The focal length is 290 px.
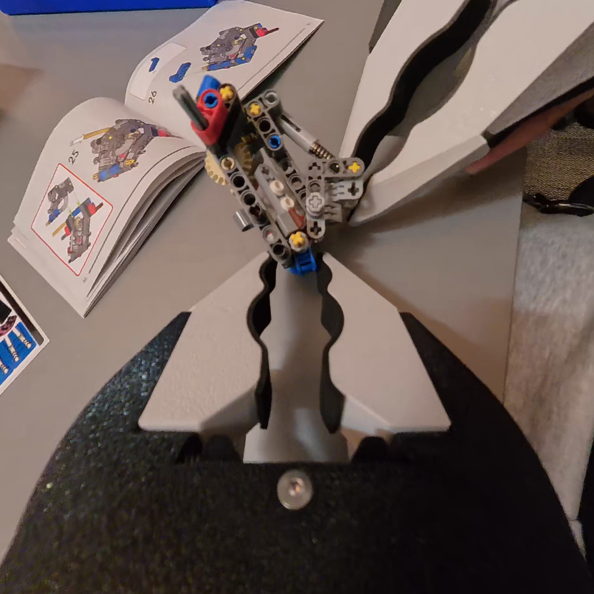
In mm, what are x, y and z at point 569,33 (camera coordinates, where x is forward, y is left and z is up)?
(83, -80, 78)

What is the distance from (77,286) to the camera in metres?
0.191

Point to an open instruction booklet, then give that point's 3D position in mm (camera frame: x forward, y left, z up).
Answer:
(129, 163), at (183, 106, 85)

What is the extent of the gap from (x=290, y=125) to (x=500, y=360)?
0.465 feet

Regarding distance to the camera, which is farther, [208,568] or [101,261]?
[101,261]

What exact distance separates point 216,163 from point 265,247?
0.192 ft

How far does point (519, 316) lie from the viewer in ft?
0.621

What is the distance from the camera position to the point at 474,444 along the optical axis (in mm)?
62

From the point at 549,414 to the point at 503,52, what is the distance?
17.3 centimetres

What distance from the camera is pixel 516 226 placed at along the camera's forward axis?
0.484 ft

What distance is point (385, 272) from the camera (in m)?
0.156

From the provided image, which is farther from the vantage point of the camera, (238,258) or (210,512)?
(238,258)

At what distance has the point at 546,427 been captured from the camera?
0.160 meters

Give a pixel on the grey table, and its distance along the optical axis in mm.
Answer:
(422, 277), 151 mm

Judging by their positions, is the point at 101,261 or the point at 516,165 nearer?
the point at 516,165

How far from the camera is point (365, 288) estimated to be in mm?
108

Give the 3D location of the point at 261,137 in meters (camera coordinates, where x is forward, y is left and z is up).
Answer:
(0.122, 0.015, 0.068)

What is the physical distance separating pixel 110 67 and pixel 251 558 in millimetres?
351

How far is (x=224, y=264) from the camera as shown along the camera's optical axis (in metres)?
0.177
